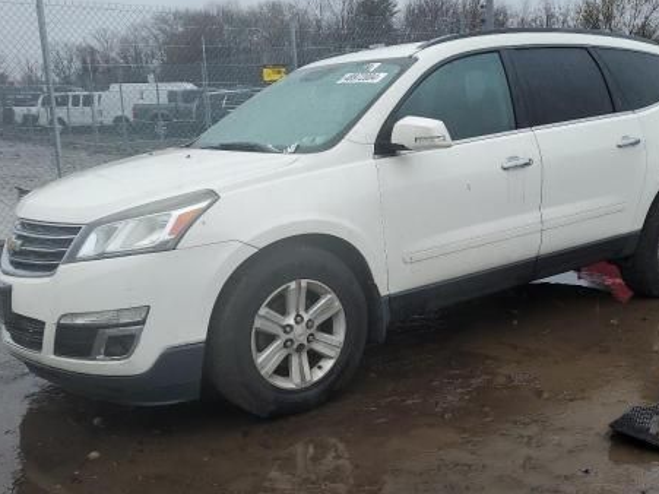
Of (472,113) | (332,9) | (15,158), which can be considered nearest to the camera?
(472,113)

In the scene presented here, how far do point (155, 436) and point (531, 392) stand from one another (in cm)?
188

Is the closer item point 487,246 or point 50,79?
point 487,246

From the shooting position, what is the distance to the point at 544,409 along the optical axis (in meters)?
3.82

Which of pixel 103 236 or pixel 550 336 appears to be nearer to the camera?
pixel 103 236

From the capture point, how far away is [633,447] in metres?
3.38

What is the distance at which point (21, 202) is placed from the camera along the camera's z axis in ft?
13.8

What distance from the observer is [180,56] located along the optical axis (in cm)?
1096

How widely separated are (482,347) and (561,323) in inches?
28.5

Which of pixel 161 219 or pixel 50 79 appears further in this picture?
pixel 50 79

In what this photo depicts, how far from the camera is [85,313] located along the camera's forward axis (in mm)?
3456

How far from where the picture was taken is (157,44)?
10.7 m

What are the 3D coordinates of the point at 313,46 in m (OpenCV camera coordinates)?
(-0.23, -2.88, 11.42)

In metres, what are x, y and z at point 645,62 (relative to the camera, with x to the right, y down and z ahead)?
(2.24, -1.31, 5.53)

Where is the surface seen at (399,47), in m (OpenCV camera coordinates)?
(0.42, -1.19, 4.73)

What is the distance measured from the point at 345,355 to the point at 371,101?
134cm

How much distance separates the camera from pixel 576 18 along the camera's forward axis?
1421 inches

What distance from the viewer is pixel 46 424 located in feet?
13.2

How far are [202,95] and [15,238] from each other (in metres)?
7.94

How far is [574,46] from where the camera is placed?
514 centimetres

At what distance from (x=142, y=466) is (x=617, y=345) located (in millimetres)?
2828

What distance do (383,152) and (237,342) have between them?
1.24 meters

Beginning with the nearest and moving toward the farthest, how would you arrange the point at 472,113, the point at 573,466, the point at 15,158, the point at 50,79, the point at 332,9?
the point at 573,466 < the point at 472,113 < the point at 50,79 < the point at 15,158 < the point at 332,9
